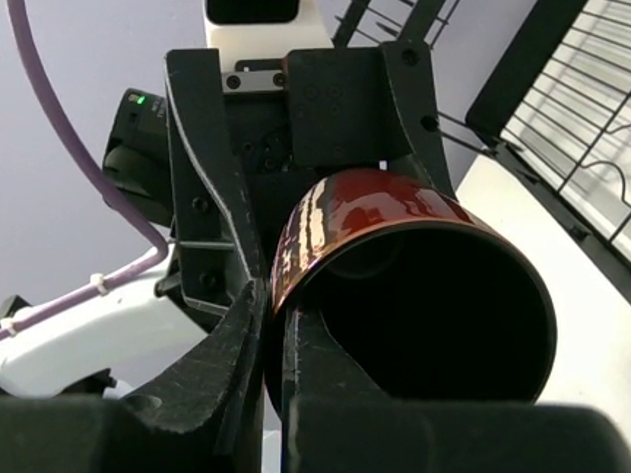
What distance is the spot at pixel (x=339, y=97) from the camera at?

about 23.9 cm

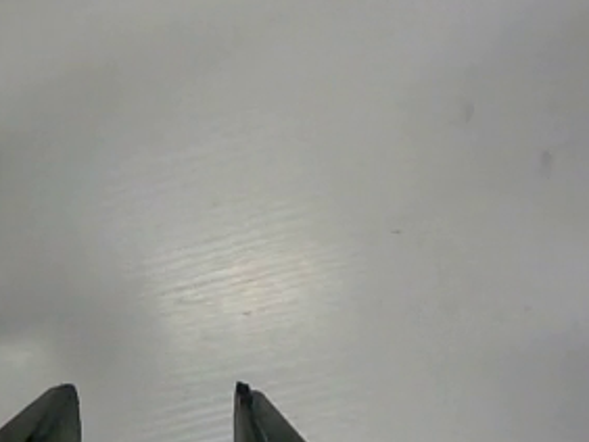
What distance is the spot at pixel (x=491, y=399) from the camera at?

about 33.0 cm

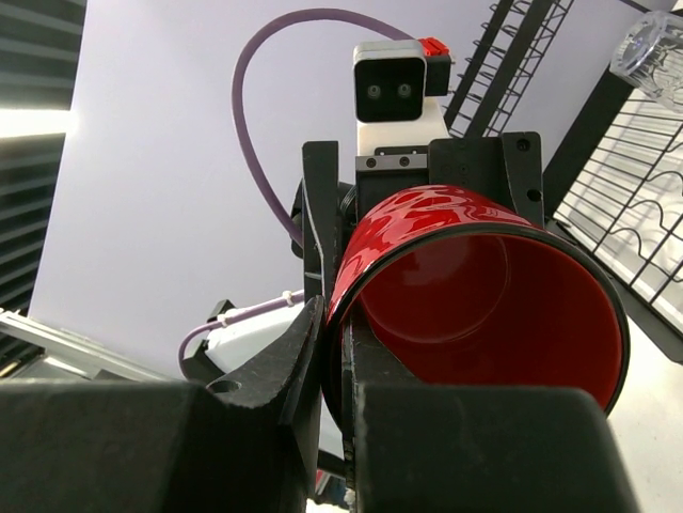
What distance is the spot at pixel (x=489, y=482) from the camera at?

about 2.9 cm

